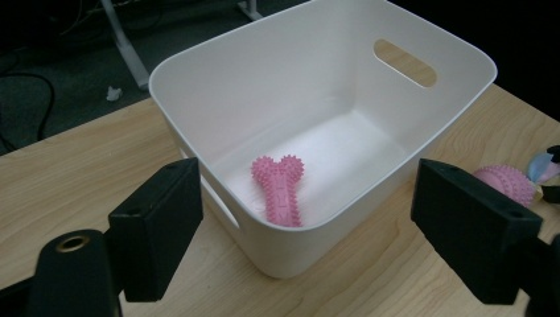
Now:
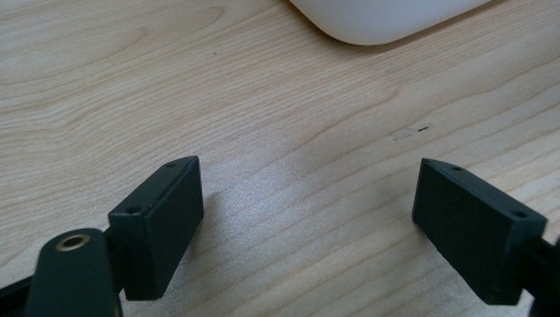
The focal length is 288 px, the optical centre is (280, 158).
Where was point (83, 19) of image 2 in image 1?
hidden
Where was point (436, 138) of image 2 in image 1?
out of view
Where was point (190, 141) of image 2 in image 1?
out of view
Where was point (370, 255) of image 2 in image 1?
out of view
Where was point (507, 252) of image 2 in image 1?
on the gripper
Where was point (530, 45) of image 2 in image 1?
[365, 253]
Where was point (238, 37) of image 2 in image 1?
[219, 272]
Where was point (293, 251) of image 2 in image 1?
out of view
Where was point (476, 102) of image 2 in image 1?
[339, 298]
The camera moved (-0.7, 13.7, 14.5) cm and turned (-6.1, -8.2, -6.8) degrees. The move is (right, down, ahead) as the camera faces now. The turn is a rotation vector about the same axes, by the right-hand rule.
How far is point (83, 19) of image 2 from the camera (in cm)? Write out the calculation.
Same point in image 1: hidden, so can't triangulate
Depth by eye ~ 15.3 cm
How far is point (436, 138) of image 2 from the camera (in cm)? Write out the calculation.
Same point in image 1: out of view, so can't triangulate
Depth by eye ~ 11.9 cm
